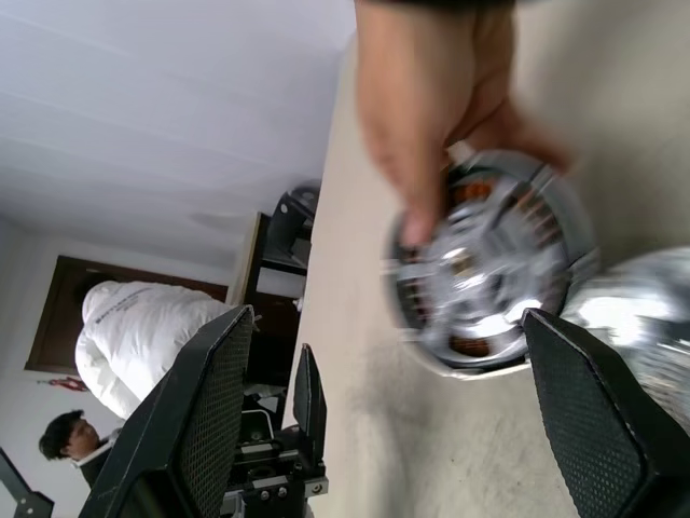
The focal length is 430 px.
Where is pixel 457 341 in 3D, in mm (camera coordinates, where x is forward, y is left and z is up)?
(164, -46, -33)

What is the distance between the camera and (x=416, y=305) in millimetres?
186

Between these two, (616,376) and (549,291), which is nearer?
(616,376)

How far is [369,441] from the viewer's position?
37.1 centimetres

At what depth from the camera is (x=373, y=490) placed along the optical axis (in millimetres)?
345

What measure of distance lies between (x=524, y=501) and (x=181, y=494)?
0.620 feet

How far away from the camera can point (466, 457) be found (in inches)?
9.57

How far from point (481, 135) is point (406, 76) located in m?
0.050

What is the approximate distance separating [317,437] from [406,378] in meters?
0.099

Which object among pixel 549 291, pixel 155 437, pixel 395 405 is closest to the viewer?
pixel 155 437

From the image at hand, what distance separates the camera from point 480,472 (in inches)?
9.04

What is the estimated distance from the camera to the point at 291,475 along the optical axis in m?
0.249

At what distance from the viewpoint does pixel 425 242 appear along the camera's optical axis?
183mm

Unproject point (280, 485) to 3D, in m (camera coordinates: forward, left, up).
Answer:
(0.242, 0.033, -0.130)

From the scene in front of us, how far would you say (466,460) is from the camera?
24.3 cm

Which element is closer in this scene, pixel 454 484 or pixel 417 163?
pixel 417 163

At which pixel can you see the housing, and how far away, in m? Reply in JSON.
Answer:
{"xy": [486, 270], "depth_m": 0.159}
